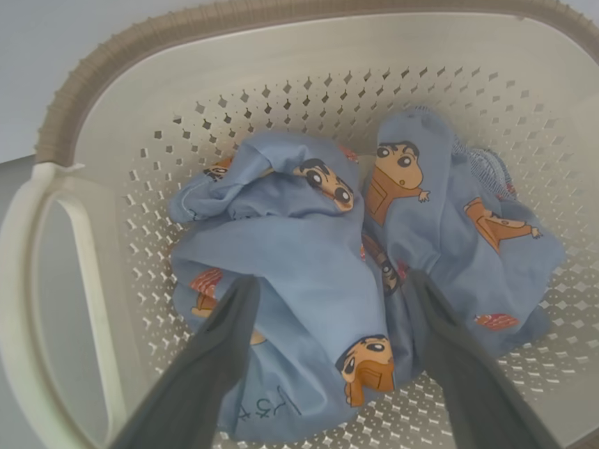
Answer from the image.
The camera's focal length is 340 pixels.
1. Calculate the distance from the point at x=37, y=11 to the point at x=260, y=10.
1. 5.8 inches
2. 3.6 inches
2.
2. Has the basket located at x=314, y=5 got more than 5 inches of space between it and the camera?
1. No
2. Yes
2.
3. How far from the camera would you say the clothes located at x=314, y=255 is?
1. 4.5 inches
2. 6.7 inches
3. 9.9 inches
2.
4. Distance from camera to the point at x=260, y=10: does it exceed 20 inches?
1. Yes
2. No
2.
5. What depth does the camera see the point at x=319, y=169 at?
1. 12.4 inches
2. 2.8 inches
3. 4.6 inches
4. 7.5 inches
4.
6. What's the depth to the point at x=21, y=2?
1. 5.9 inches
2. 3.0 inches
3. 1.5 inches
1.
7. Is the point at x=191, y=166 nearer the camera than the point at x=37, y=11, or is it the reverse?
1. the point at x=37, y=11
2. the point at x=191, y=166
1.
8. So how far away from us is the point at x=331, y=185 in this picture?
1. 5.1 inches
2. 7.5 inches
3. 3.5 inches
2.
